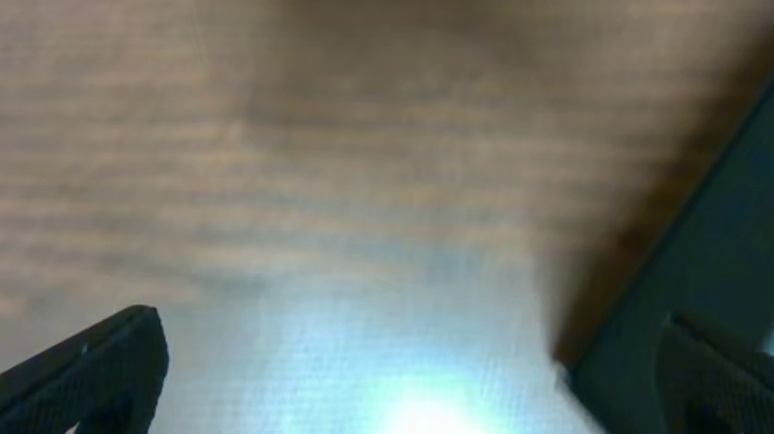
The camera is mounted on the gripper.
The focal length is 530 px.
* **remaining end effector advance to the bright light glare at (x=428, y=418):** 7.4 centimeters
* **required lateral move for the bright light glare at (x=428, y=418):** right
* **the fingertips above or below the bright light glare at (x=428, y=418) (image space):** above
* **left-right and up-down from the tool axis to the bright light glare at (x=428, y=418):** right 1.0 centimeters; down 12.0 centimeters
